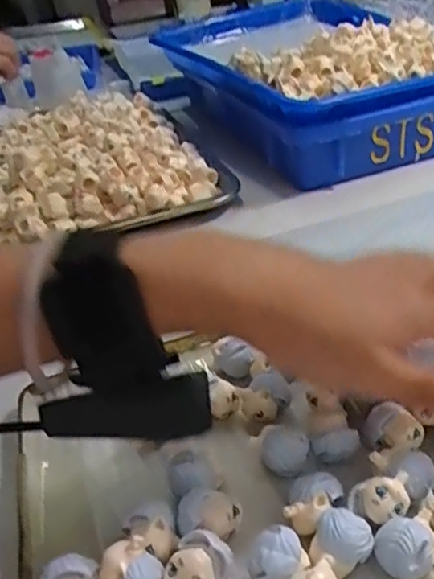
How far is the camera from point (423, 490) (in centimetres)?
25.9

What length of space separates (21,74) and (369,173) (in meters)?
0.563

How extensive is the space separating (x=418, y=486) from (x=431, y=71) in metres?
0.444

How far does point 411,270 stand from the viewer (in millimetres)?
278

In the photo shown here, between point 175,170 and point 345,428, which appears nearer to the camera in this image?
point 345,428

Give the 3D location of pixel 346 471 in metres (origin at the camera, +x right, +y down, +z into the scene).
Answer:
(0.064, 0.090, 0.289)

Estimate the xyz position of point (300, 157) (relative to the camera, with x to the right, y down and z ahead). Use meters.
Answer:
(0.077, -0.118, 0.567)

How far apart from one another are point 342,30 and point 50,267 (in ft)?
1.579

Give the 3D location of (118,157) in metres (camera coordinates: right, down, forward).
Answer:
(-0.085, -0.114, 0.570)

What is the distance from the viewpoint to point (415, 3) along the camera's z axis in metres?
1.137

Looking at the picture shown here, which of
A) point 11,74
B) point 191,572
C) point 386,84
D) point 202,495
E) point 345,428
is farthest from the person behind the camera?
point 11,74

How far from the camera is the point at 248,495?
289 millimetres

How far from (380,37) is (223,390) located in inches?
17.86

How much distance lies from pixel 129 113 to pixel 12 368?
0.449 meters

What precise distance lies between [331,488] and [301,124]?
1.208 ft

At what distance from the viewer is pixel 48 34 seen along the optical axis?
1411mm

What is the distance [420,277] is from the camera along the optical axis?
27.8 centimetres

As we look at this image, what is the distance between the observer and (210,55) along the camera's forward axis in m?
0.854

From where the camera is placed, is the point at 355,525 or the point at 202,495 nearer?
the point at 355,525

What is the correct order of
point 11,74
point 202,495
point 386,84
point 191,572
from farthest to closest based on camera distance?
point 11,74 → point 386,84 → point 202,495 → point 191,572

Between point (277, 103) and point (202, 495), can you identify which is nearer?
point (202, 495)

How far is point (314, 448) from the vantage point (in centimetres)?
28.5

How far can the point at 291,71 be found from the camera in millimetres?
572
